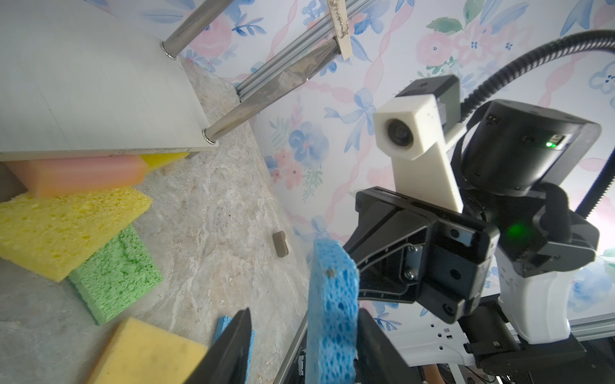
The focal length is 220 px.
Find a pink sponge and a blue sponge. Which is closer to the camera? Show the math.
Pink sponge: at (52, 178), depth ≈ 20.4 cm
Blue sponge: at (334, 277), depth ≈ 8.0 cm
Comparison: 8.0 < 20.4
Answer: blue sponge
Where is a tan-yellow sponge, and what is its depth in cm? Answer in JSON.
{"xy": [54, 231], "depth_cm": 19.8}
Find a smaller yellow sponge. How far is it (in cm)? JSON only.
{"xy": [156, 160], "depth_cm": 34.4}
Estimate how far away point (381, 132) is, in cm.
14.4
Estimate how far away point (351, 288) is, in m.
0.080
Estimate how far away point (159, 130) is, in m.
0.314
